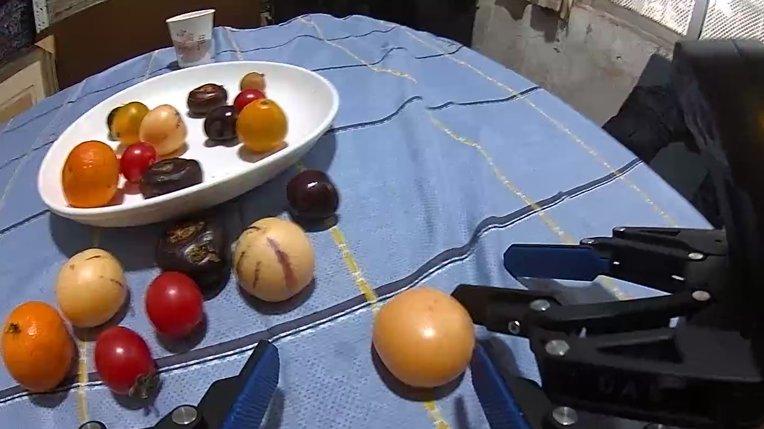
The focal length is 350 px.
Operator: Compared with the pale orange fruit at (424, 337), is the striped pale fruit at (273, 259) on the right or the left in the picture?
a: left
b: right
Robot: a
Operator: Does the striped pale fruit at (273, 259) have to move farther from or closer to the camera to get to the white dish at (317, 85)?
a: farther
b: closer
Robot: a
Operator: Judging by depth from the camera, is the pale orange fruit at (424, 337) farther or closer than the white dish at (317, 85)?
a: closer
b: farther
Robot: a
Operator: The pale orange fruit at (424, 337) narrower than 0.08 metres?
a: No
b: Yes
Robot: b
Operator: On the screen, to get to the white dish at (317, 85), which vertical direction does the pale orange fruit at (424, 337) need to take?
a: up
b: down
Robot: a
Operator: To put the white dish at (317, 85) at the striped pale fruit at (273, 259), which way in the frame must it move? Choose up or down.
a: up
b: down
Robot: b
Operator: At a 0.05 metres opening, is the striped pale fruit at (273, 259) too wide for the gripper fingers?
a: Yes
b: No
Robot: b
